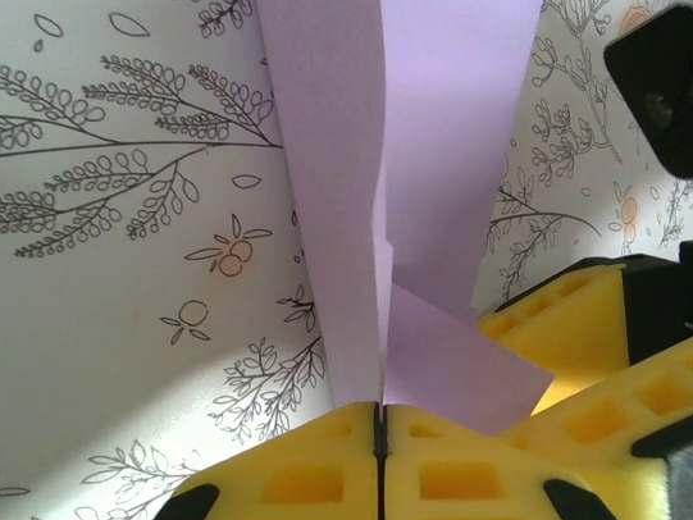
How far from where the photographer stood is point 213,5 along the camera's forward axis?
103mm

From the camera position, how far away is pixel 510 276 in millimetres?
167

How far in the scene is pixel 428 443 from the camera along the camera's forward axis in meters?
0.073

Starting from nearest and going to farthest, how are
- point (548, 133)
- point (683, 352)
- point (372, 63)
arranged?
point (683, 352) → point (372, 63) → point (548, 133)

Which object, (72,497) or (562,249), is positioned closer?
(72,497)

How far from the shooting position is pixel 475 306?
6.24 inches

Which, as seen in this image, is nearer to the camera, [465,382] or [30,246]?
[30,246]

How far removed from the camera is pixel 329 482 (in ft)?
0.233

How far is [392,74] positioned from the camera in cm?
12.6

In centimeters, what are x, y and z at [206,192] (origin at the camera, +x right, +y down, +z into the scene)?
(-3.0, -1.4, 10.7)

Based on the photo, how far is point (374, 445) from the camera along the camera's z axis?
7.4 cm

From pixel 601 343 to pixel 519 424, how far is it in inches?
2.14

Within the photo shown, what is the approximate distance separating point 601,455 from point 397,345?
57mm

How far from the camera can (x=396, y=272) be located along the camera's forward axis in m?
0.135

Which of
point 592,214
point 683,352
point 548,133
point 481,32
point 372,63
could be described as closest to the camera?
point 683,352

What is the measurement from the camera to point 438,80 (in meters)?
0.135

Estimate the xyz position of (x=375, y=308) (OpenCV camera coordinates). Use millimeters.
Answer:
(7, 11, 117)

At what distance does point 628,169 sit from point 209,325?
0.602 feet

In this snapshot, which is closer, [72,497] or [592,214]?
[72,497]

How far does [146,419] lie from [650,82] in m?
0.142

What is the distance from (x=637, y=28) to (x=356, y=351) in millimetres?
103

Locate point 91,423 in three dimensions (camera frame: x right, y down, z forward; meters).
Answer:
(-0.050, 0.032, 0.100)
